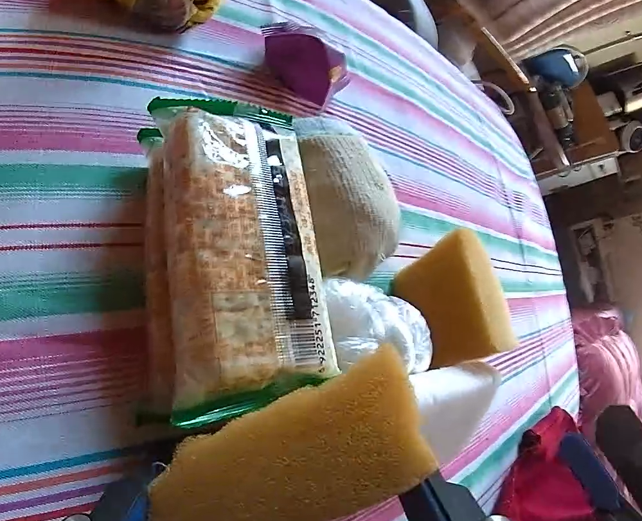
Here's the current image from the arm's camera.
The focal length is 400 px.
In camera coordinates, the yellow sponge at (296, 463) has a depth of 7.9 centimeters.
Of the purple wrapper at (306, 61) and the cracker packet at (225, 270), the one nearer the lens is the cracker packet.
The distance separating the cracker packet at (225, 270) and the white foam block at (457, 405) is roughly 11.5 centimeters.
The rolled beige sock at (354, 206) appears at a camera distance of 15.9 centimeters.
